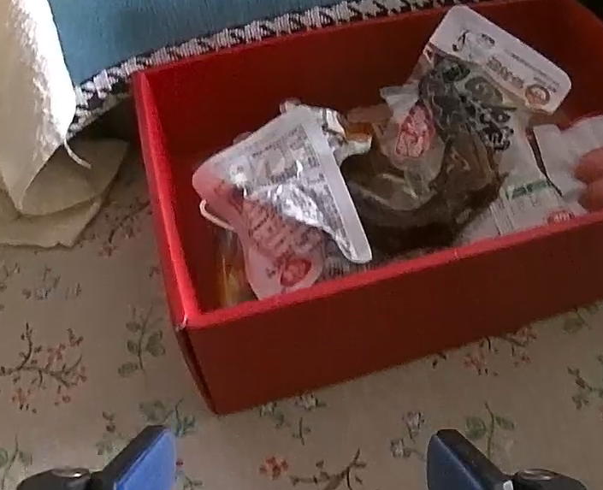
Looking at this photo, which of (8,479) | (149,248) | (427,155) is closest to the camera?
(8,479)

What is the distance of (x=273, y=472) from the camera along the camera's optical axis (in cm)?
25.4

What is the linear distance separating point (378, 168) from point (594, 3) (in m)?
0.243

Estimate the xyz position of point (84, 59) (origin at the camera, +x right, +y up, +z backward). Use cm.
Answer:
(-11.6, 10.1, -32.0)

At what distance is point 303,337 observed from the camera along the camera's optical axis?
0.798 feet

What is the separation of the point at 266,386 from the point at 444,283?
0.086m

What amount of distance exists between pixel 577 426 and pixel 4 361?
0.913 feet

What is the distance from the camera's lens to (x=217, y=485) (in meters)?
0.251

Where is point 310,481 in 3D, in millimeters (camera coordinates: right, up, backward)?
(4, -97, -251)

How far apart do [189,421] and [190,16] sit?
0.698 ft

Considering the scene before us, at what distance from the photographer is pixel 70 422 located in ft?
0.897

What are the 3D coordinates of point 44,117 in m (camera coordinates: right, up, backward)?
(-0.123, 0.063, -0.286)

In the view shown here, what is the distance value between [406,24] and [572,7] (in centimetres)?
11.6

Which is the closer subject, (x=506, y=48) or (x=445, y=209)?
(x=445, y=209)

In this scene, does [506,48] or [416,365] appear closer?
[416,365]

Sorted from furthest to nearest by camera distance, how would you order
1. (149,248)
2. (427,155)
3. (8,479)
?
(149,248)
(427,155)
(8,479)

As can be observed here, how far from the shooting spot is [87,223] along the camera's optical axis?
354 millimetres

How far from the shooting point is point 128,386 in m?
0.284

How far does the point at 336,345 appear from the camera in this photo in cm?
25.4

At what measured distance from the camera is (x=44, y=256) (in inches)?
13.48

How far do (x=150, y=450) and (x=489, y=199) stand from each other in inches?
8.41

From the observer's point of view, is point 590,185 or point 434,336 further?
point 590,185

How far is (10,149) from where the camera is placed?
0.978 feet
